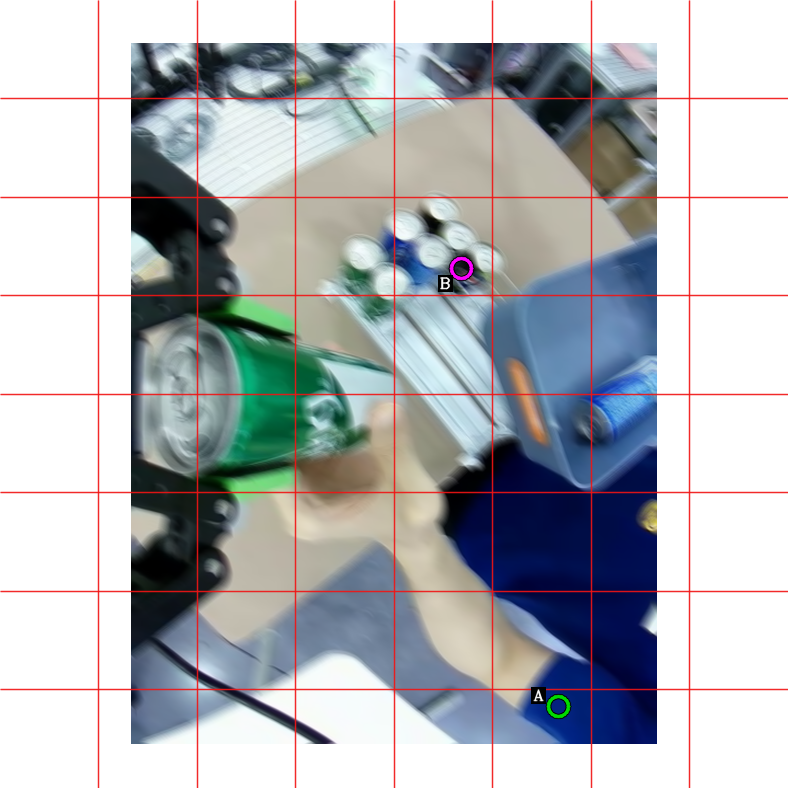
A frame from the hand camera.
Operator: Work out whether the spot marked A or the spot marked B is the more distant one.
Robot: the spot marked B
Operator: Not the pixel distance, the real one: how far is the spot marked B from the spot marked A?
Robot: 61.2 cm
